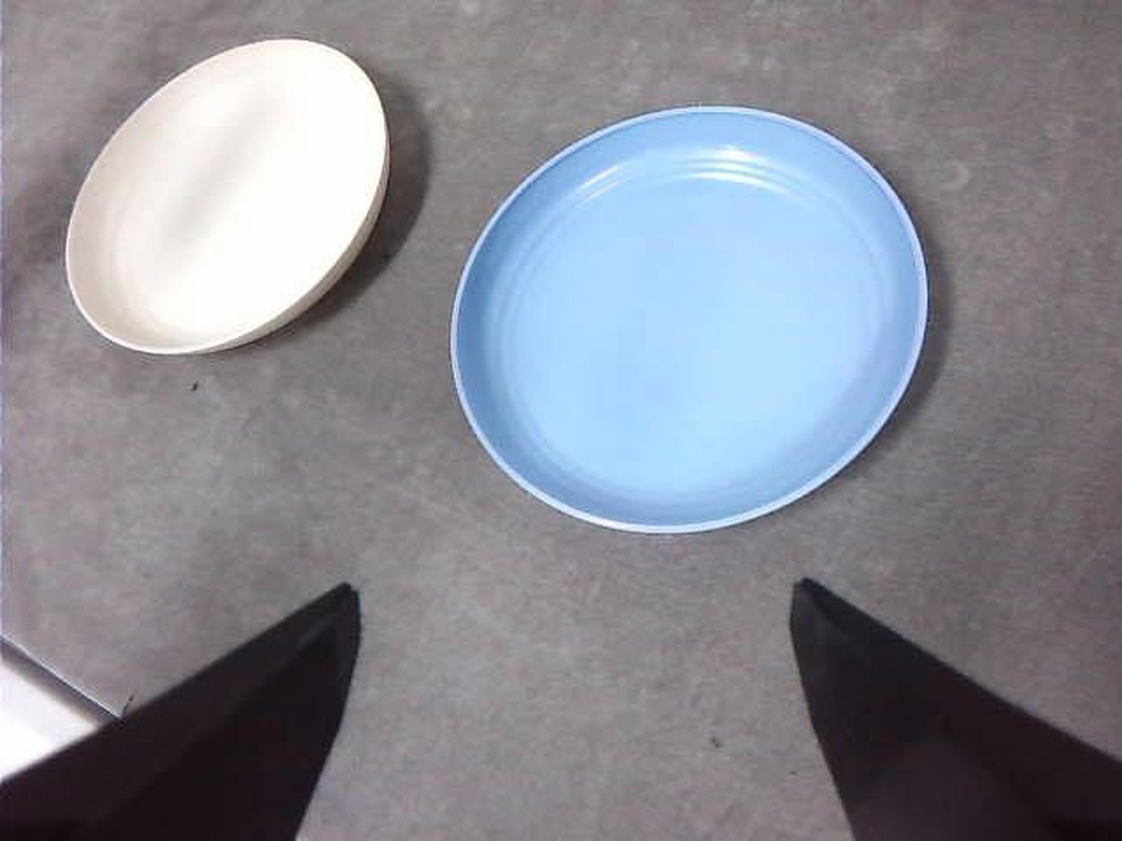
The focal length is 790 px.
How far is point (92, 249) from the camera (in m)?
0.446
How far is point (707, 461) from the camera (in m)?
0.328
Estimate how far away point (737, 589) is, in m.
0.313
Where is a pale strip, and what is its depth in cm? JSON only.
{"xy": [35, 708], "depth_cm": 37.5}
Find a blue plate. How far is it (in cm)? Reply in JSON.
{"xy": [691, 314], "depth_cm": 35.5}
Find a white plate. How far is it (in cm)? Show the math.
Location: (228, 195)
Opposite edges: (99, 332), (362, 69)
Size in the image = sqrt((362 - 99)^2 + (332 - 69)^2) = 372 px
True size ≈ 19.6 cm
Depth = focal length * true size / size in the image = 790 * 19.6 / 372 = 41.6 cm
